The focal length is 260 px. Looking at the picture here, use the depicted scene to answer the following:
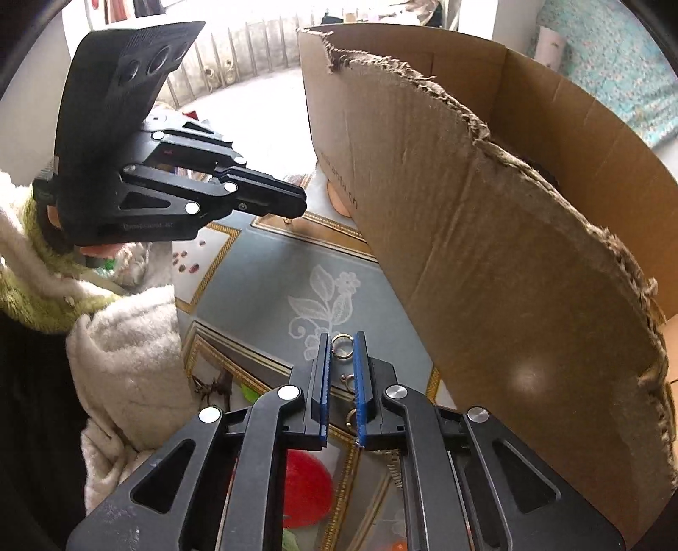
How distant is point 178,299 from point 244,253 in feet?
0.186

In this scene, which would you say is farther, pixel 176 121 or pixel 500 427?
pixel 176 121

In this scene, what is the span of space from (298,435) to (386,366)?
0.046 meters

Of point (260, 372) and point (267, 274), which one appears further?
point (267, 274)

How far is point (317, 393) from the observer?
83 millimetres

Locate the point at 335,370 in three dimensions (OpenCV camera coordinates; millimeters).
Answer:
(-5, 47, 128)

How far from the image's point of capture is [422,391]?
12.1cm

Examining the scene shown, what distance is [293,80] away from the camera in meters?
1.499

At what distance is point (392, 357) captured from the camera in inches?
5.12

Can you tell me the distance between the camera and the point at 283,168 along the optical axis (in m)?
0.207

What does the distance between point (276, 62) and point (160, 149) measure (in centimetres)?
243.5

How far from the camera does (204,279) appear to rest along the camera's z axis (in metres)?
0.156

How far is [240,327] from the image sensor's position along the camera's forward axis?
0.139 metres

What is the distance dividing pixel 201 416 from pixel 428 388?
105 mm

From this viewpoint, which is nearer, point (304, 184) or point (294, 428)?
point (294, 428)

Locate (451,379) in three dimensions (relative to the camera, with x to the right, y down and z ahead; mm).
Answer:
(52, 49, 115)

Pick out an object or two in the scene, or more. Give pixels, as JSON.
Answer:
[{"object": "white fluffy sleeve", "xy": [127, 339]}, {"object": "gold ring", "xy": [342, 346]}]

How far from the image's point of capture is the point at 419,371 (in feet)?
0.412
